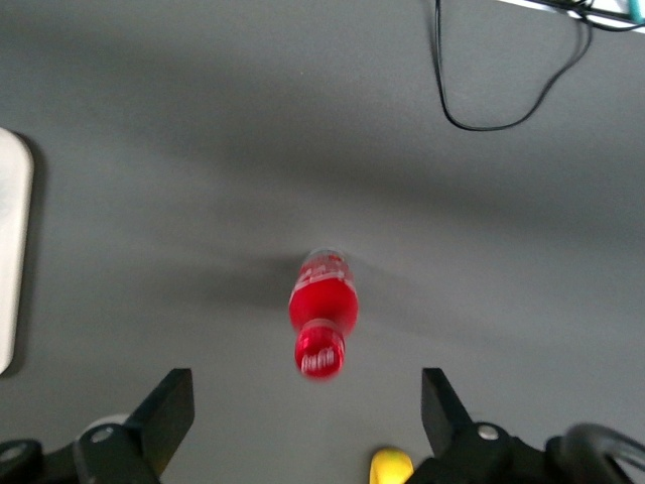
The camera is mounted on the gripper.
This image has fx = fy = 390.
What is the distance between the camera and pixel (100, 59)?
Roughly 362 mm
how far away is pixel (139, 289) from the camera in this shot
Roughly 399 mm
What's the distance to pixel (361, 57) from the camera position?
Roughly 360 mm
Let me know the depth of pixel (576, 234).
Roughly 385 mm
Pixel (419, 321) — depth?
Roughly 402 mm
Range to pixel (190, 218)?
Roughly 386 mm
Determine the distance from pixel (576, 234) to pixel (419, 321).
Roughly 179 mm
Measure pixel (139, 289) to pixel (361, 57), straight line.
Roughly 318 mm
